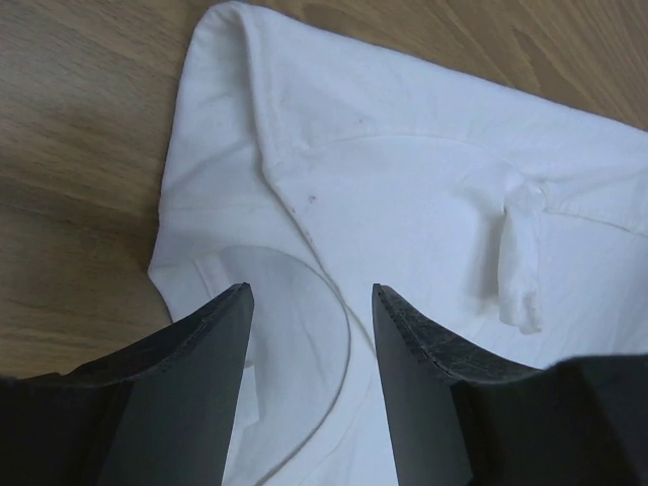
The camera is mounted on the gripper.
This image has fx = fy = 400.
| forward gap from fingertips along the gripper's axis to the white cloth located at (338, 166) | 8 cm. |
| the white cloth lateral side relative to the gripper | Right. |
